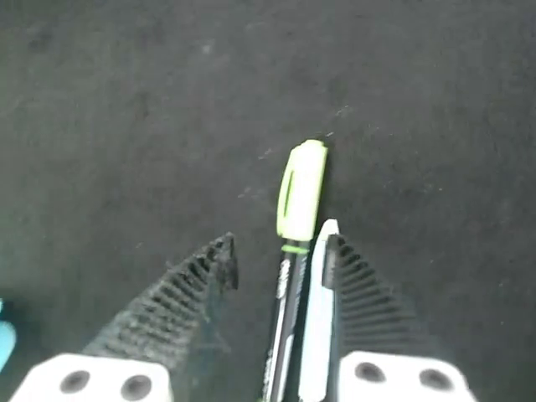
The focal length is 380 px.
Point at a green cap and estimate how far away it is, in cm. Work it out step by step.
Location: (301, 188)
Endpoints: (292, 239), (309, 139)
Apparent size = sqrt((309 - 292)**2 + (239 - 139)**2) = 101 px
True size ~ 4.4 cm
Depth = focal length * true size / apparent size = 380 * 4.4 / 101 = 16.6 cm
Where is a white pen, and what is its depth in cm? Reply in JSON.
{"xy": [317, 311], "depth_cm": 16.5}
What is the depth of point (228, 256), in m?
0.12
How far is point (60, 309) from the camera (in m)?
0.18
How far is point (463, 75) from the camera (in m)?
0.17
